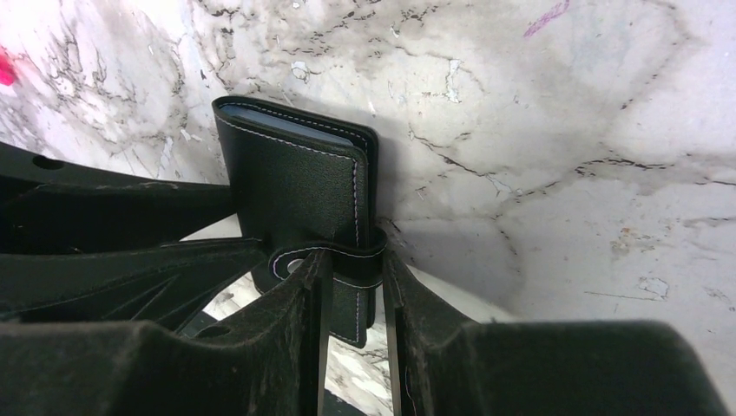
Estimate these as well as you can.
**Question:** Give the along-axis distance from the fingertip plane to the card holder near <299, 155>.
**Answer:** 2.1 centimetres

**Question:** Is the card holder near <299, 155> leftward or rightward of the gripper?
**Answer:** left

